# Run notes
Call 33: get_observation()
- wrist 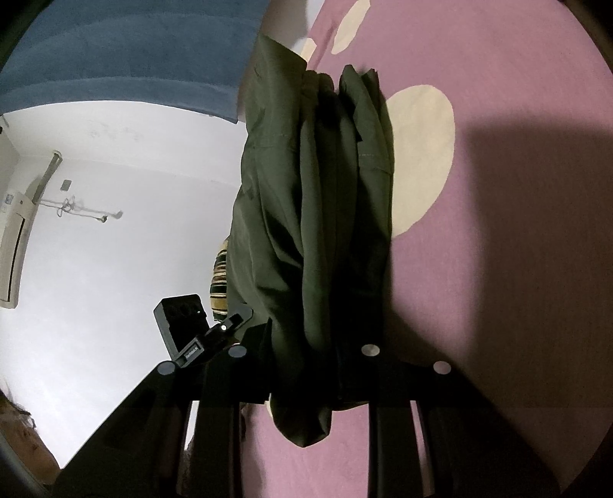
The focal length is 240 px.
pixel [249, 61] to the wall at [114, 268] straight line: 126.7 centimetres
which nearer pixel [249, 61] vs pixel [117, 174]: pixel [249, 61]
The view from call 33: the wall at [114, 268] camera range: 103.2 centimetres
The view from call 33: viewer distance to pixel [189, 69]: 48.6 centimetres
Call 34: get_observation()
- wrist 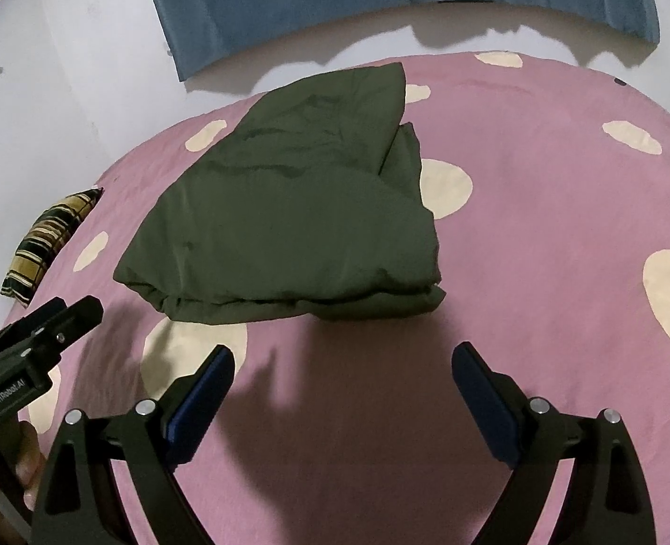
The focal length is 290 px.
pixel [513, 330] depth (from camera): 12.6 centimetres
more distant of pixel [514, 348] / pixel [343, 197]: pixel [343, 197]
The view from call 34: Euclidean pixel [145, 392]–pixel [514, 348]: 25.0 centimetres
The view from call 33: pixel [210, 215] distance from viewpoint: 134.8 centimetres
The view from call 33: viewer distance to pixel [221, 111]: 65.6 centimetres
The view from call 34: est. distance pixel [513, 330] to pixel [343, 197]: 11.4 centimetres
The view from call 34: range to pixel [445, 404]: 11.9 centimetres
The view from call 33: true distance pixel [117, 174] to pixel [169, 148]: 53.6 centimetres
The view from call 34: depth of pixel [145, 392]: 17.8 centimetres
